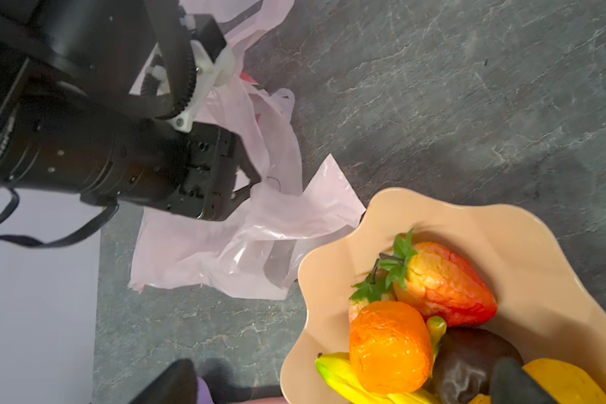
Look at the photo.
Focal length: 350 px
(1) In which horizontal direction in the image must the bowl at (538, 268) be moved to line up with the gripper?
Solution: Left.
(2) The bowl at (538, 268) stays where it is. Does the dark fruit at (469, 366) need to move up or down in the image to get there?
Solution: Up.
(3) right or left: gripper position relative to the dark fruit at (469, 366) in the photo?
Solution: Left.
